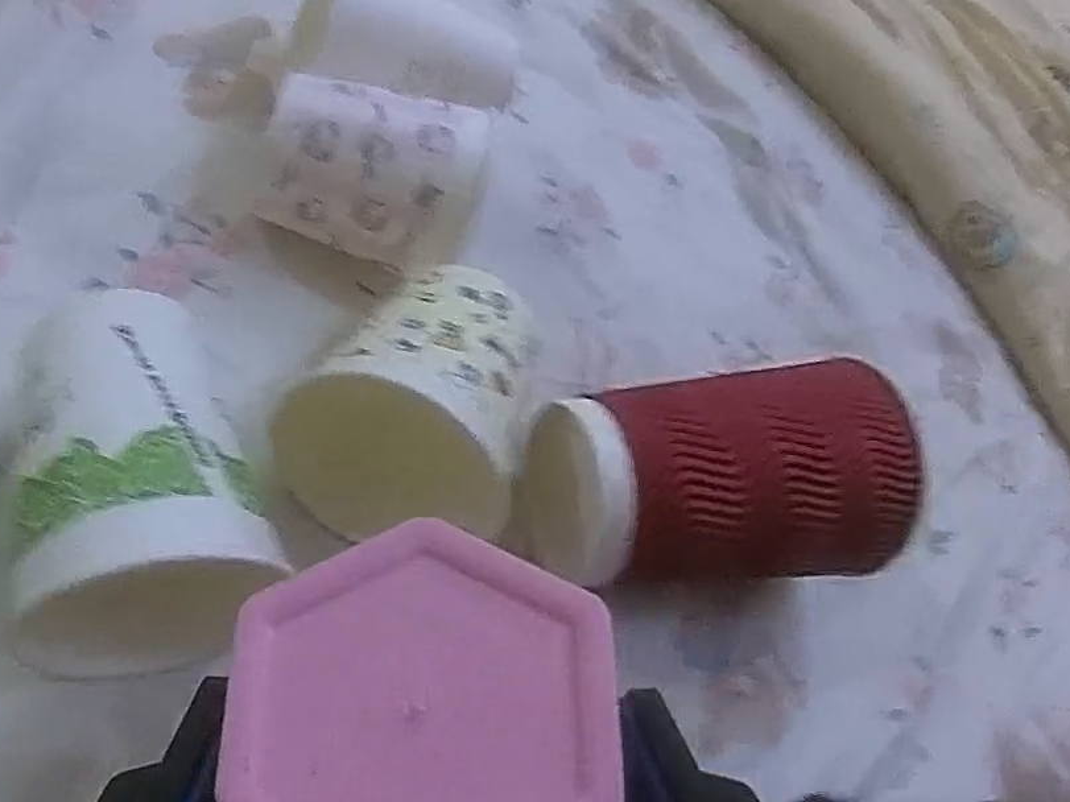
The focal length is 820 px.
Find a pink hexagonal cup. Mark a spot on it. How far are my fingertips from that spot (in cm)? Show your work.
Where the fingertips would meet: pixel (427, 710), depth ≈ 13.1 cm
Pink hexagonal cup: pixel (420, 749), depth ≈ 9.0 cm
Forward = object depth − fingertip depth = 9.0 − 13.1 = -4.1 cm
Right of the fingertips ≈ -0.1 cm
Down from the fingertips ≈ -0.6 cm
Total distance = √(forward² + right² + down²) = √((-4.1)² + (-0.1)² + (-0.6)²) = 4.1 cm
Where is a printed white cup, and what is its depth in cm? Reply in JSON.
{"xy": [141, 536], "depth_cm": 15.4}
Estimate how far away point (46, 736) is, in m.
0.19
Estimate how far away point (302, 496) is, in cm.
24.6
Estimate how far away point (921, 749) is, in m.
0.30
